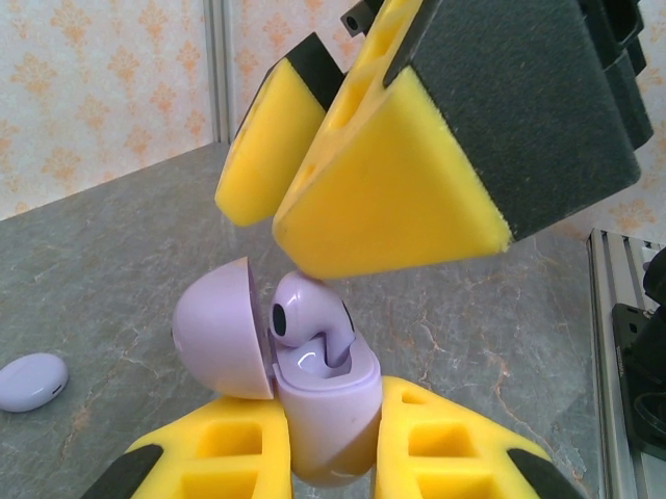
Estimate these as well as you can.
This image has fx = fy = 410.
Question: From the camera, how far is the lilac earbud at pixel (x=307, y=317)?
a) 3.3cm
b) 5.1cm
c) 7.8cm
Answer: c

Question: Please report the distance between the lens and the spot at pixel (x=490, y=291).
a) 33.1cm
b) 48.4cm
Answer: b

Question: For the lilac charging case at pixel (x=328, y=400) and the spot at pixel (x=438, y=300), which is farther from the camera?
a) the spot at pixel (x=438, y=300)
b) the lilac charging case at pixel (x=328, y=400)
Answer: a

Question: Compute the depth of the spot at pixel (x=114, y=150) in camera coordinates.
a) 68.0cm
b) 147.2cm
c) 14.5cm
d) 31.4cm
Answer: a

